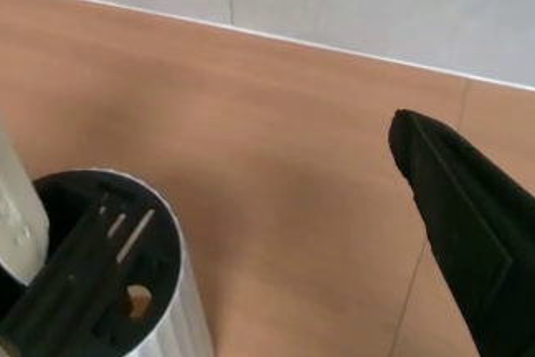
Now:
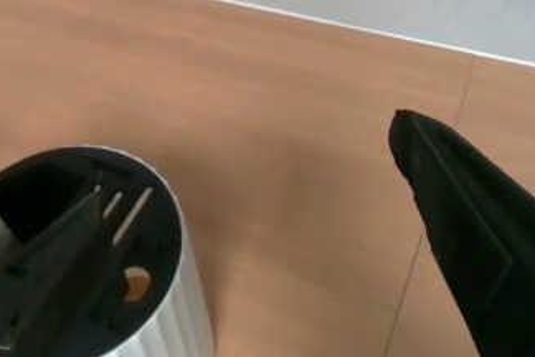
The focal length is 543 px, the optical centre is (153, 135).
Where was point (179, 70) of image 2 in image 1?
[181, 94]
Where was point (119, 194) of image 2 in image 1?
[123, 215]
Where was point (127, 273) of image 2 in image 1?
[130, 291]
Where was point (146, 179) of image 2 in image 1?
[148, 201]
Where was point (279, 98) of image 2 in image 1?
[279, 121]
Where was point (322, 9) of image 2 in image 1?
[321, 34]
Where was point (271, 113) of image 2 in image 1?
[271, 135]
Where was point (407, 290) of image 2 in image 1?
[405, 309]
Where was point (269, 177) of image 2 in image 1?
[270, 199]
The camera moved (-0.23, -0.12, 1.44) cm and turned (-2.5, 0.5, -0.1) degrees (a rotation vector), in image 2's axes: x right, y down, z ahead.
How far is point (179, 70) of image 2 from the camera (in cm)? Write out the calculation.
Same point in image 1: (181, 94)
Lens distortion: small
With the camera's turn undone = (181, 94) rotated by (2.5, -0.5, 0.1) degrees = (176, 70)
Shift in x = 176 - 179 = -3 px, too small to triangulate
Depth: about 69.2 cm
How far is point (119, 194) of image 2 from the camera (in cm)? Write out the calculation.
Same point in image 1: (123, 215)
Lens distortion: small
With the camera's turn undone = (123, 215) rotated by (2.5, -0.5, 0.1) degrees = (118, 191)
Shift in y = 191 - 194 = -3 px, too small to triangulate
Depth: about 32.9 cm
